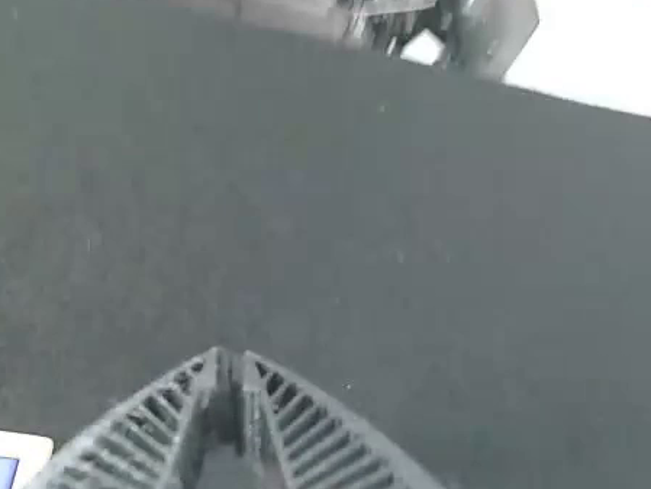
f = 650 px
Prompt: Farther one, point [209, 216] or point [458, 119]?
Response: point [458, 119]

Prompt: Depth of point [441, 263] from the viewer? A rough figure will do. Write numbers in words.
Response: thirty-five centimetres

Prompt: Work out how far point [144, 29] is from the camera's viewpoint. A rough figure will do. Write numbers in words.
Response: thirty-eight centimetres

Prompt: Is it more than 70 centimetres from the camera to point [282, 185]? (yes/no)
Response: no

Prompt: Calculate the distance from point [209, 216] to point [282, 185]. A rough figure will do. Write numbers in words.
Response: four centimetres

Prompt: Quick one: depth of point [611, 372]? A rough figure will do. Write numbers in words.
Response: thirty-four centimetres

Prompt: Point [413, 346] closer than 40 centimetres to the lens? (yes/no)
Response: yes

